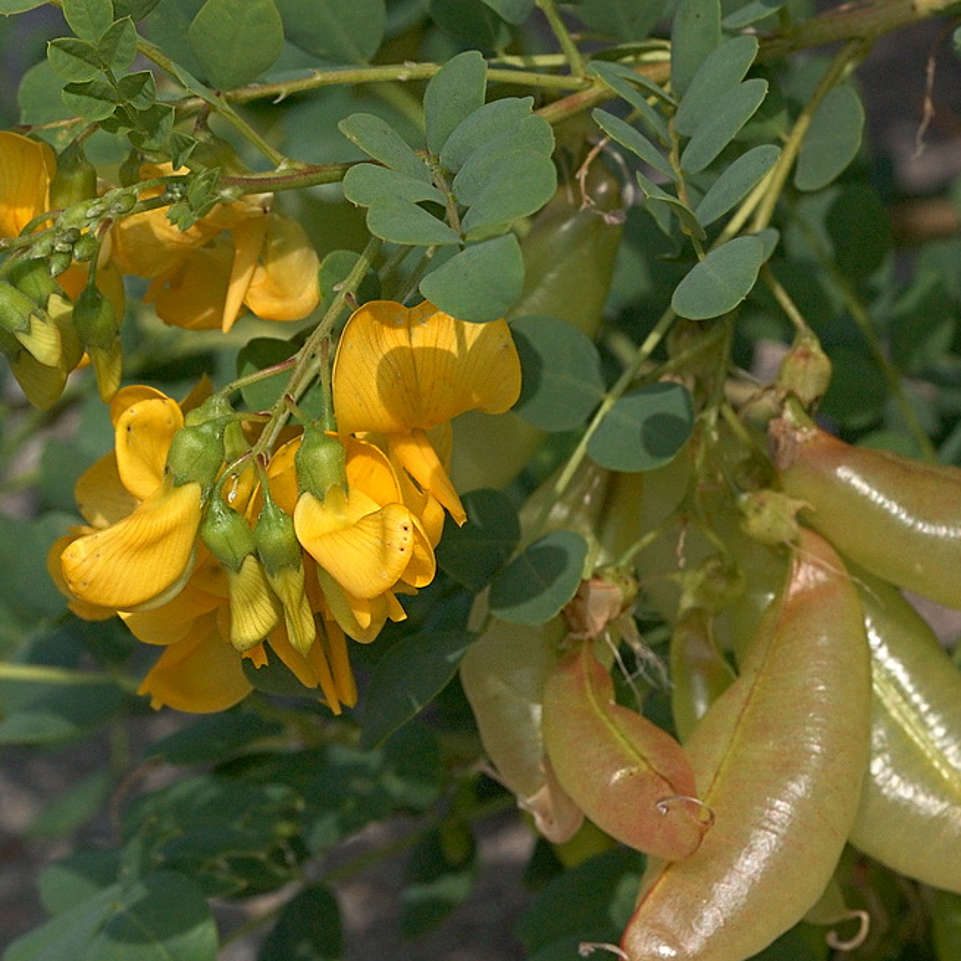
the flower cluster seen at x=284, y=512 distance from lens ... 0.303 m
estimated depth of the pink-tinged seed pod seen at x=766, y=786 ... 0.332 m
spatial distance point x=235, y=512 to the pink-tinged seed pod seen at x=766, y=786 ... 0.083 m
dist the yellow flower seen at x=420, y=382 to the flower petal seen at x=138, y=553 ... 0.043 m
